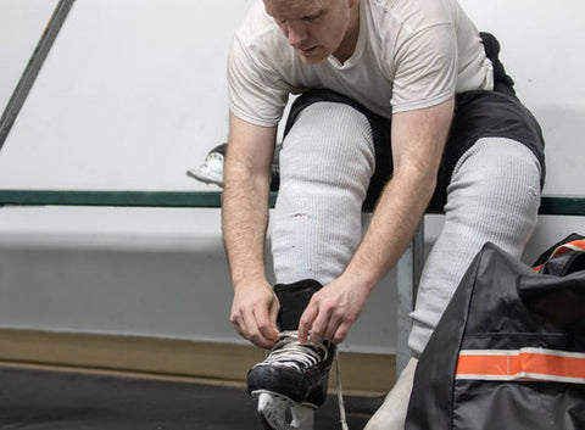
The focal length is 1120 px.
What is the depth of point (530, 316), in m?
1.762
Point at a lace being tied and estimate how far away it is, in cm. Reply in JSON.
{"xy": [306, 358], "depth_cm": 195.4}
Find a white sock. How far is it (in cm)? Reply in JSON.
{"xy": [477, 221], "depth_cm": 205.0}
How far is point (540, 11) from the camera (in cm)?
294.7
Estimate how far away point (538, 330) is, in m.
1.758
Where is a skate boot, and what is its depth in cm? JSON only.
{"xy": [291, 367], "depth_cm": 191.1}
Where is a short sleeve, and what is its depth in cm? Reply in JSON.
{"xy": [254, 87], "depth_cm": 239.7}
